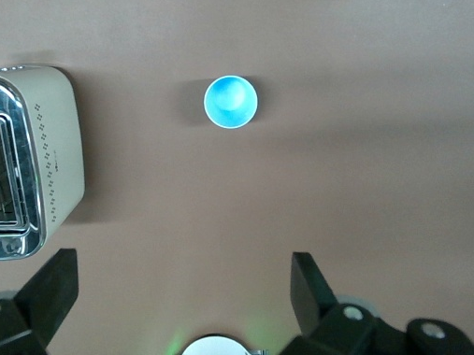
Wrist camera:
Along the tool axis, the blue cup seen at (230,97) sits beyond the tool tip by 17 inches.
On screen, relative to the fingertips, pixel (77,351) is lower.
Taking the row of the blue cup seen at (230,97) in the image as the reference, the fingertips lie below it.
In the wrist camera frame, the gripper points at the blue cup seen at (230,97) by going up.
